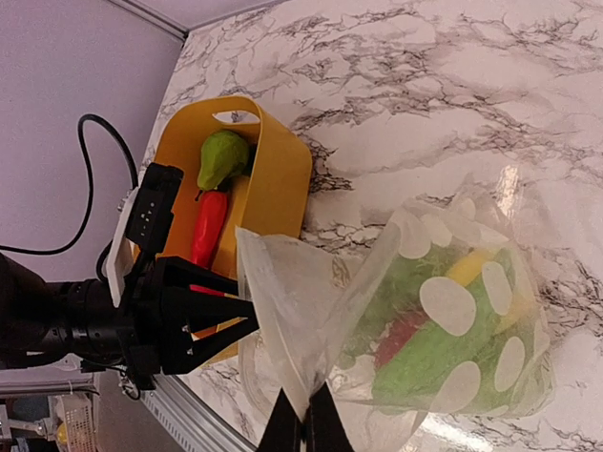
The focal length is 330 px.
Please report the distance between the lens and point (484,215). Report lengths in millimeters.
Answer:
284
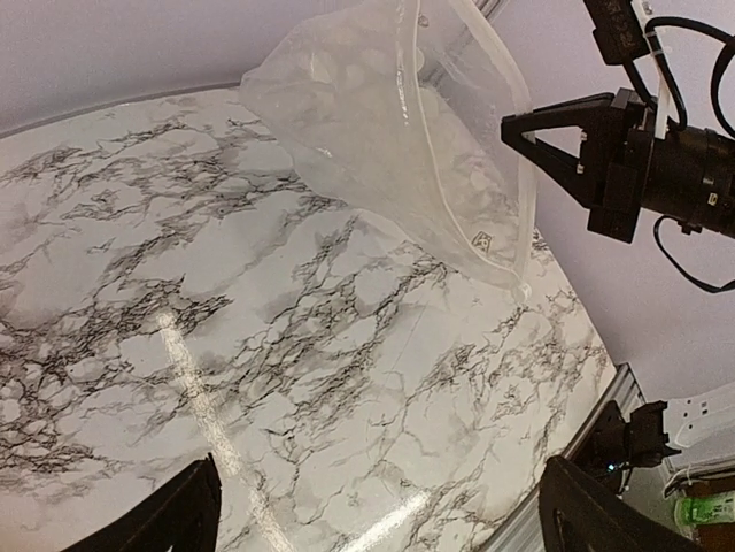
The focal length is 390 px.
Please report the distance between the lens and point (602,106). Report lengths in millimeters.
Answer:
174
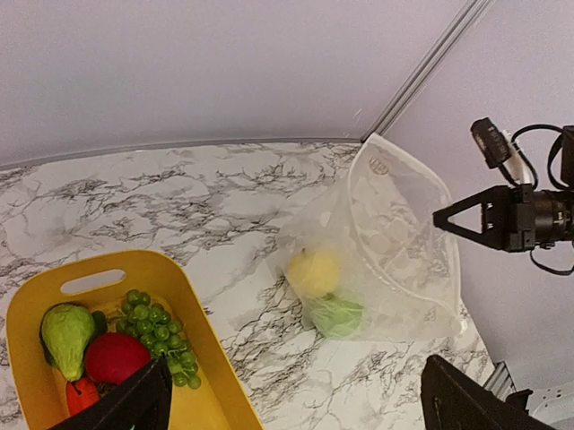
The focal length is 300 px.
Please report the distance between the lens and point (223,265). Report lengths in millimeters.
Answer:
454
